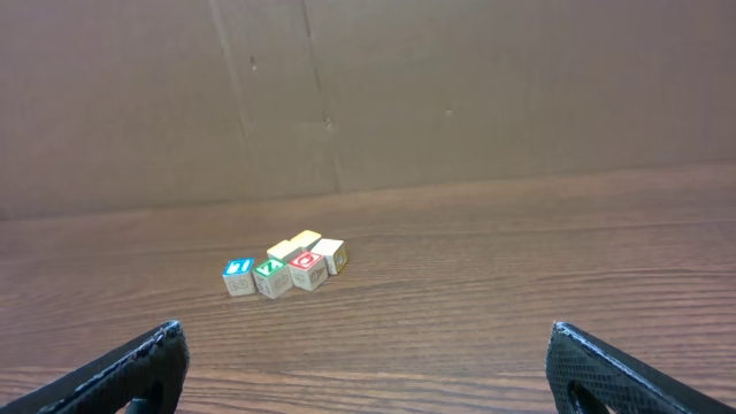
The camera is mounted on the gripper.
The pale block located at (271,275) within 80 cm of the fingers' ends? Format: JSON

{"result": true}

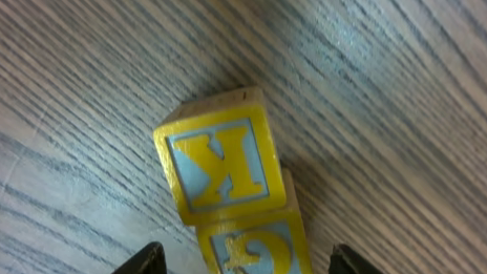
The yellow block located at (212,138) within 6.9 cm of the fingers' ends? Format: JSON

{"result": true}

